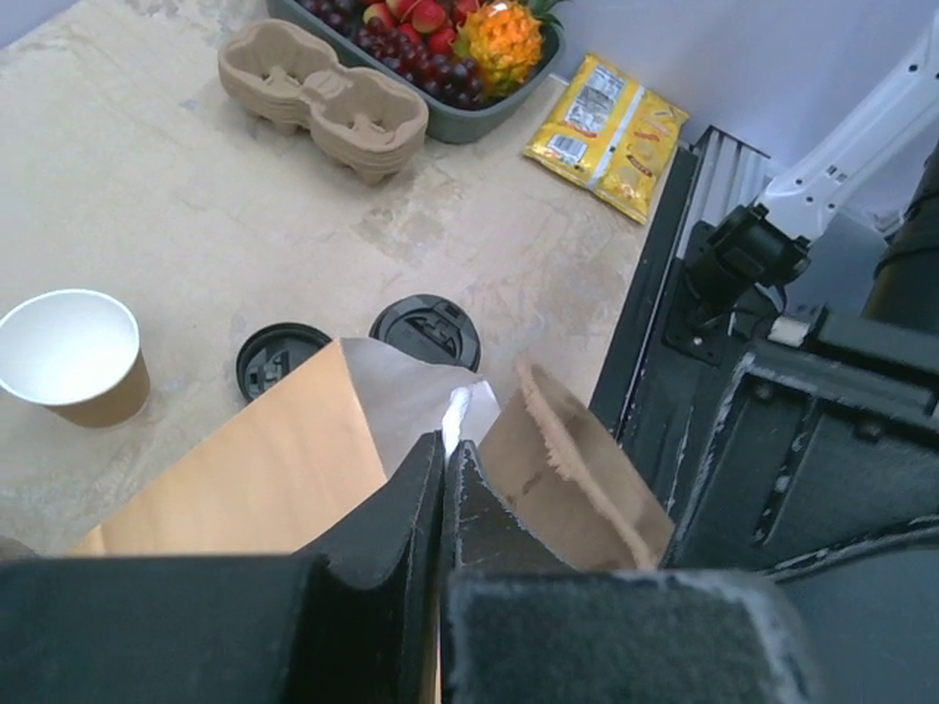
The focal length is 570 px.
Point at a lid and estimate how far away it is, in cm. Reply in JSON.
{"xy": [426, 326], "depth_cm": 45.3}
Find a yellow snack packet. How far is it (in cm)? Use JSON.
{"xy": [608, 121], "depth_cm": 73.9}
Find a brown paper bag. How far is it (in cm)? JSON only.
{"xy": [555, 465], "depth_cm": 19.3}
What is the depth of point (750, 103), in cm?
77.5
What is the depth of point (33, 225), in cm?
50.9
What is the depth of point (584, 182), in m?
0.693
